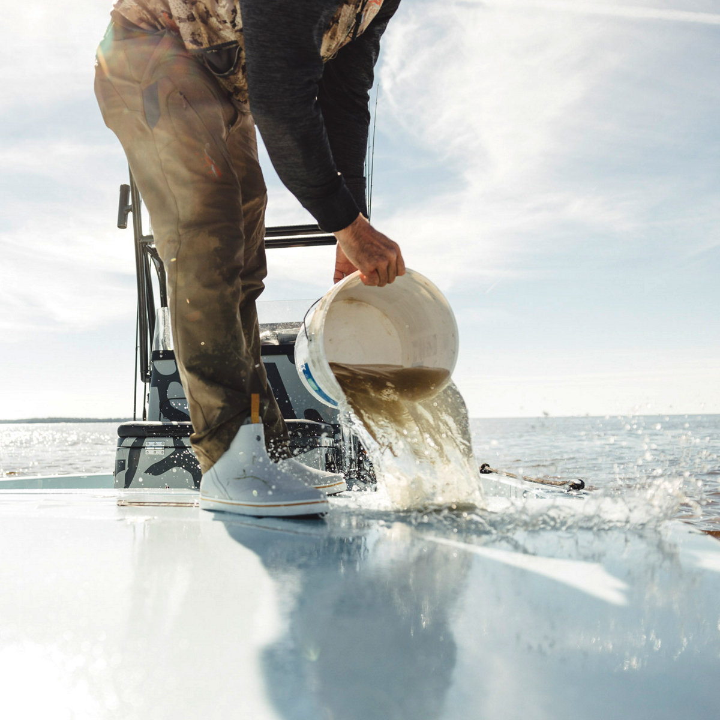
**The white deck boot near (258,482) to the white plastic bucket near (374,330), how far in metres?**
0.67 metres

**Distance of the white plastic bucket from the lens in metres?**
2.08 metres

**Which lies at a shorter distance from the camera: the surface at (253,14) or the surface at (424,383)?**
the surface at (253,14)

